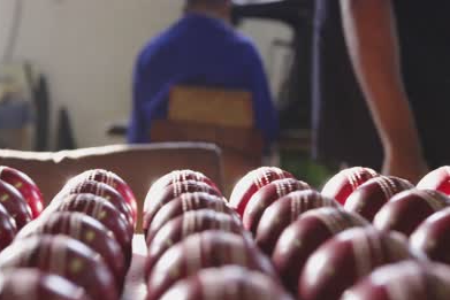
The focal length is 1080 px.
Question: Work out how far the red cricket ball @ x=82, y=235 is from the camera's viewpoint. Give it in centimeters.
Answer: 79.3 centimeters.

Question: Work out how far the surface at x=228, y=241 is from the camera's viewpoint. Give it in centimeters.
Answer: 76.0 centimeters.

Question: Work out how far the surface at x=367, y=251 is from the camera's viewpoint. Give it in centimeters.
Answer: 75.2 centimeters.

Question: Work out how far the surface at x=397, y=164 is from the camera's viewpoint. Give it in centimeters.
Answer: 109.1 centimeters.

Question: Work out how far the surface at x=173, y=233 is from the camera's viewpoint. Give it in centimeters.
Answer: 79.5 centimeters.

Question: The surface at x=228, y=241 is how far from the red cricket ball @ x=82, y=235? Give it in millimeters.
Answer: 111 millimeters.

